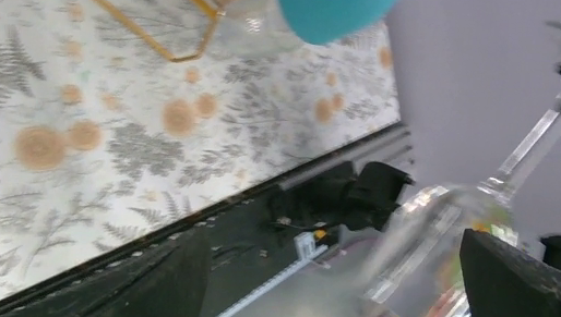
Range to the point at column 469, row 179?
87.8 cm, roughly.
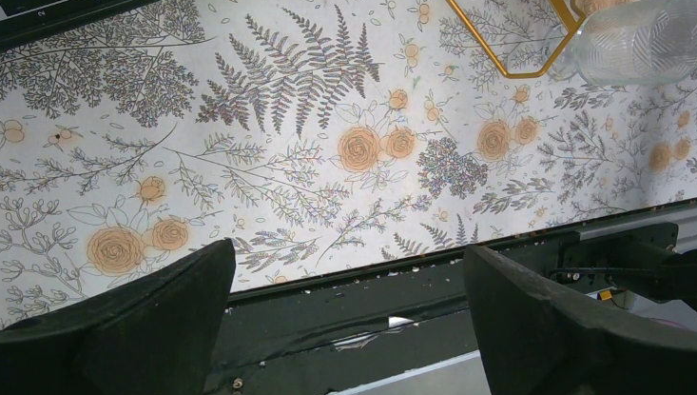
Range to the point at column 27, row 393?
5.7 cm, roughly.
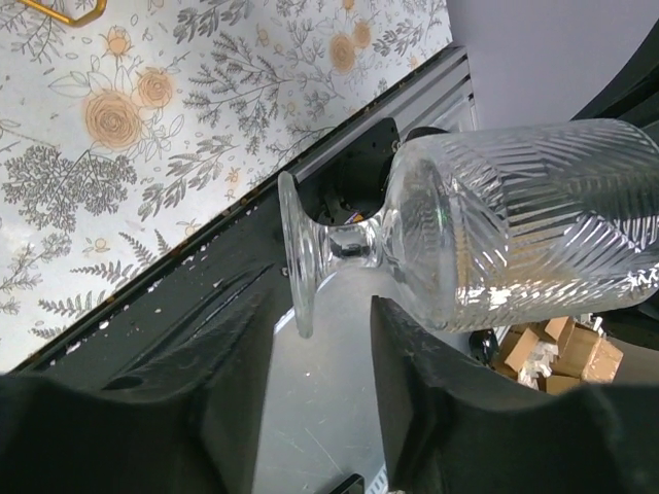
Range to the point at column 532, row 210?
12.2 cm, roughly.
